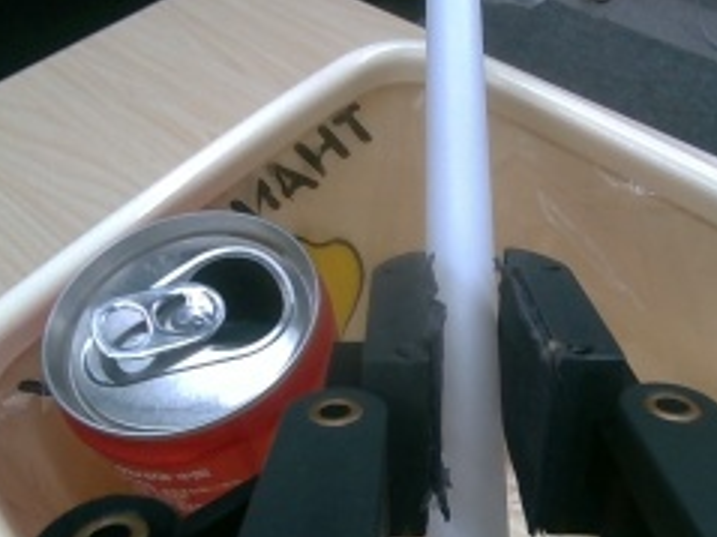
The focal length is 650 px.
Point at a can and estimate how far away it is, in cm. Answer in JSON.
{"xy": [190, 322], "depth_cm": 12.7}
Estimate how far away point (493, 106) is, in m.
0.181
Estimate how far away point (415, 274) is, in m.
0.098
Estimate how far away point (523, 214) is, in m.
0.197
